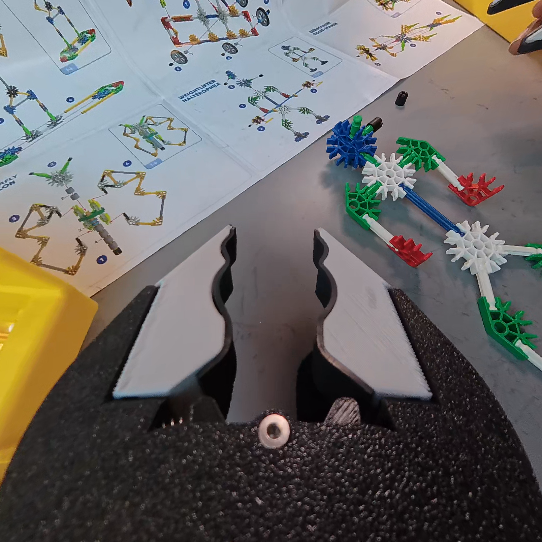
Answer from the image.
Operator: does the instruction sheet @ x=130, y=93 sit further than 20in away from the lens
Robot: No.
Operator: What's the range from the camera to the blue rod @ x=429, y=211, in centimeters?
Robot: 18.4cm or so.
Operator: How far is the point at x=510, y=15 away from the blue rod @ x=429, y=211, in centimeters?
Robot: Around 30.7cm, point to point.
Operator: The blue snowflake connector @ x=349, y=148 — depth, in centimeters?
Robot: The blue snowflake connector @ x=349, y=148 sits about 20.0cm away.
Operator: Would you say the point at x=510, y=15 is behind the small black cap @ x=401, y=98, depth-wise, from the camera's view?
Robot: Yes.
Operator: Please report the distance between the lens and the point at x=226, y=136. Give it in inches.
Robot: Approximately 9.4in.
